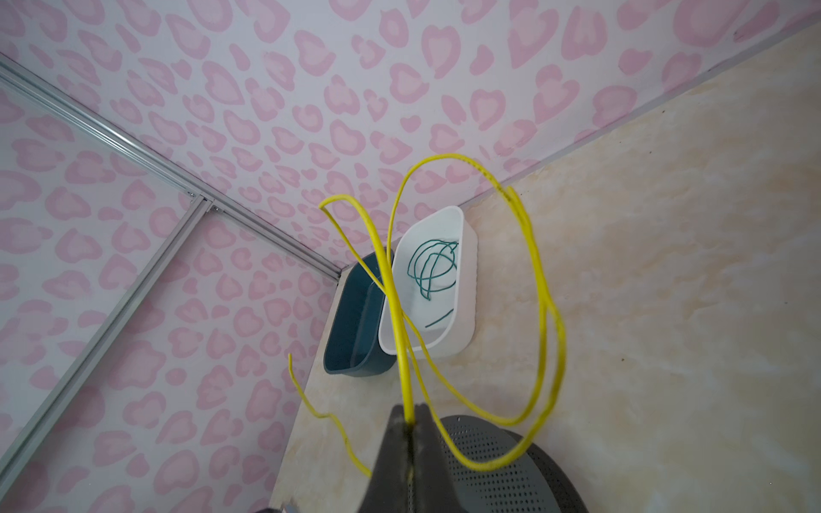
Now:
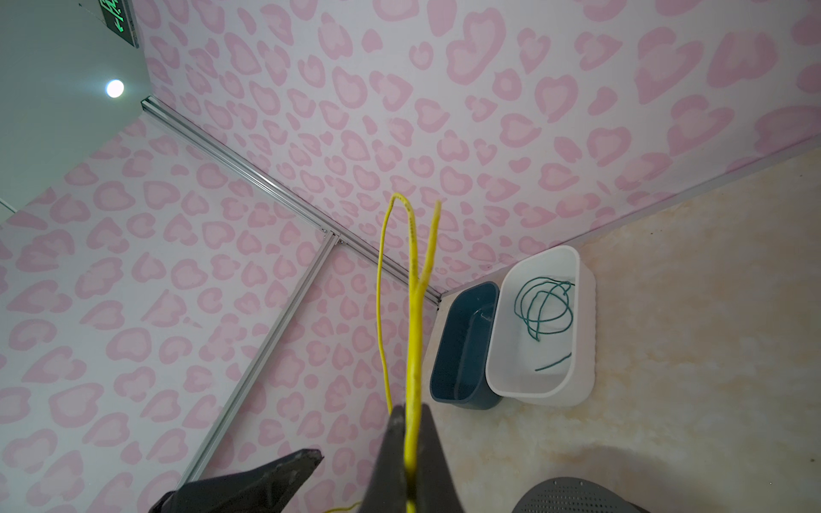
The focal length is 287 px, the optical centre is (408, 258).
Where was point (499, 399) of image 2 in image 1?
[393, 360]
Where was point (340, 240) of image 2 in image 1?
[214, 207]
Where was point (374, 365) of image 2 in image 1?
[263, 349]
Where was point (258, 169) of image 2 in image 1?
[79, 104]
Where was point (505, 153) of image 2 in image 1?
[396, 109]
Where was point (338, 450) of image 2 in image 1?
[217, 451]
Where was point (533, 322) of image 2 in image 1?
[425, 283]
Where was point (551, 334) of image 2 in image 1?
[440, 292]
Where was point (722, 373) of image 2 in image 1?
[567, 303]
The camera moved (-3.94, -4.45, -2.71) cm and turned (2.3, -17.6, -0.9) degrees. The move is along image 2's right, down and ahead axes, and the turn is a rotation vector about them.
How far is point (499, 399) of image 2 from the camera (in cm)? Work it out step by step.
In image 1: (393, 360)
Lens distortion: small, but non-square pixels can throw off triangulation
Estimated depth ≈ 52.0 cm
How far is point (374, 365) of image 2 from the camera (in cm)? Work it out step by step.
In image 1: (263, 349)
Lens distortion: small
Without the rotation = (263, 349) rotated by (-2.3, 17.6, 0.9) degrees = (359, 351)
Shift in x = 359 - 374 = -15 px
Pixels from centre = 359 - 408 = -49 px
Depth = (focal length * move right - pixels from centre * move ahead) / shift = (287 * (-3.94) - (-49) * (-2.71)) / (-15) = (-1130.78 - 132.79) / (-15) = -1263.57 / (-15) = 84.2 cm
